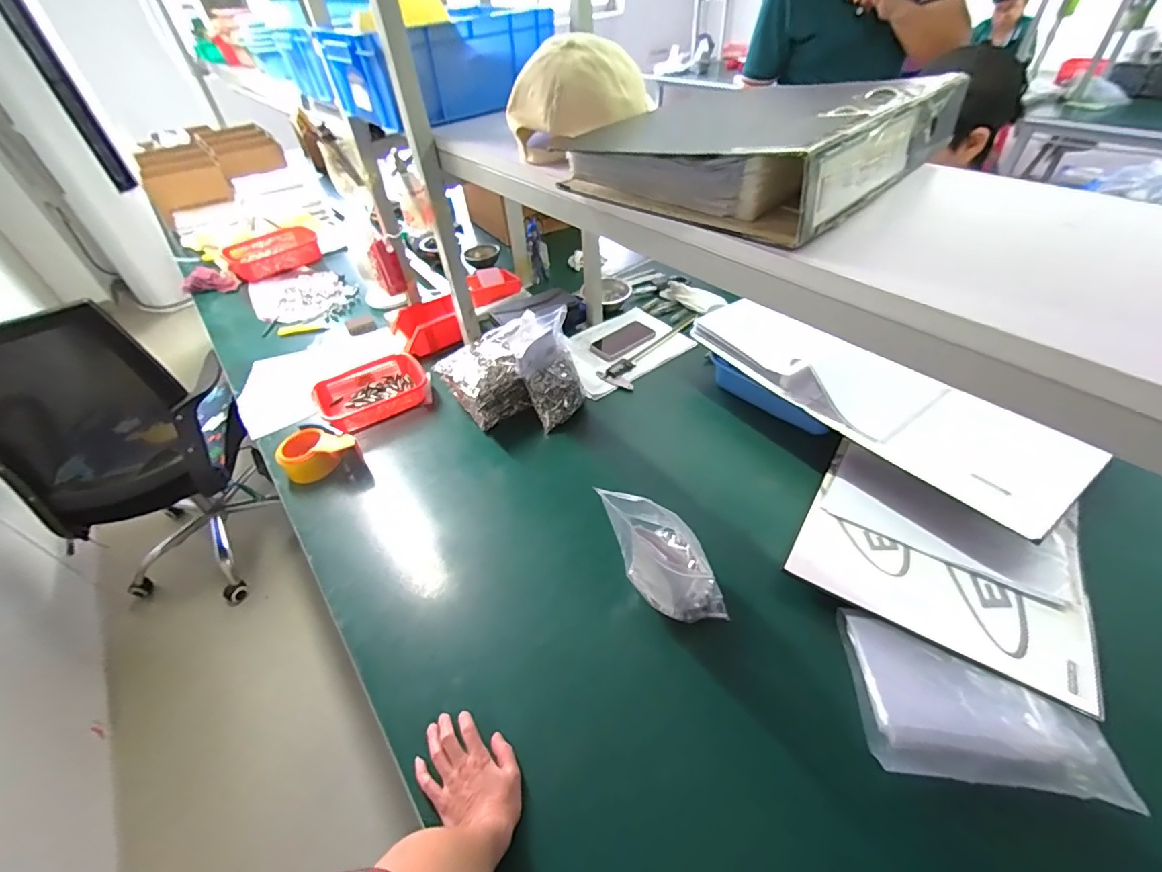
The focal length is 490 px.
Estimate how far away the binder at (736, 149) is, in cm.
51.8
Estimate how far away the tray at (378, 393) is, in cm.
104.9
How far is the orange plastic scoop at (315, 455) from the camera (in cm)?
89.9
